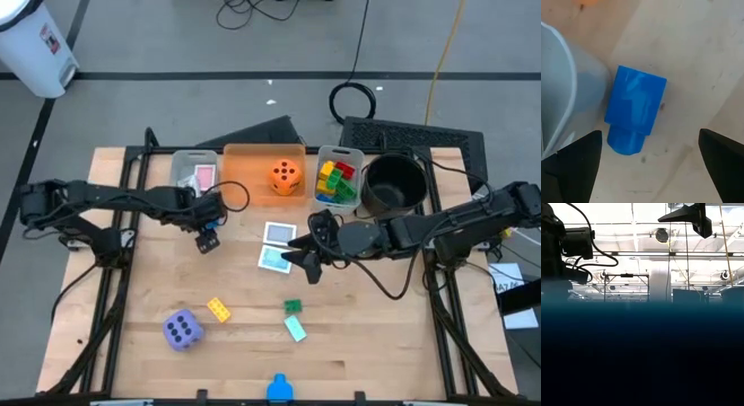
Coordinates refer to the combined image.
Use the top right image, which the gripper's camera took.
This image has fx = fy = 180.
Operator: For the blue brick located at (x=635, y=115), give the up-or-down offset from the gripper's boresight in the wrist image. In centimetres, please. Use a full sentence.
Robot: According to the wrist camera, the blue brick located at (x=635, y=115) sits relative to the claw's center line at 1.0 cm up.
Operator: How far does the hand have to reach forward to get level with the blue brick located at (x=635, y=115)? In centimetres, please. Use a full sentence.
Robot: Looking down the gripper's axis, the fingertips are behind the blue brick located at (x=635, y=115) by 0.7 cm.
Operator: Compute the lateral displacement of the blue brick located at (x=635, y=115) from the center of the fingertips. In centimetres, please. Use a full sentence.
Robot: The left/right displacement of the blue brick located at (x=635, y=115) relative to the tool tip is 0.8 cm left.
